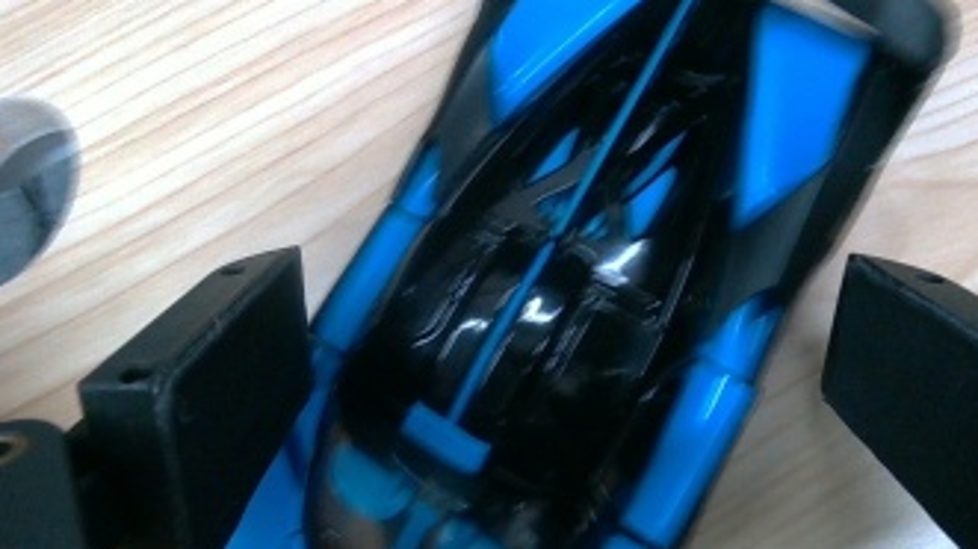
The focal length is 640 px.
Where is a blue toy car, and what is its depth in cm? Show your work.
Pixel: (669, 119)
Edge pixels: (388, 210), (753, 385)
Span in the image = sqrt((753 - 388)^2 + (385 - 210)^2) = 405 px
Real span: about 5.3 cm
Depth = focal length * real span / span in the image = 640 * 5.3 / 405 = 8.4 cm
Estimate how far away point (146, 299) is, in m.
0.136
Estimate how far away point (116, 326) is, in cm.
13.6
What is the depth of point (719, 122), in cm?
8.2
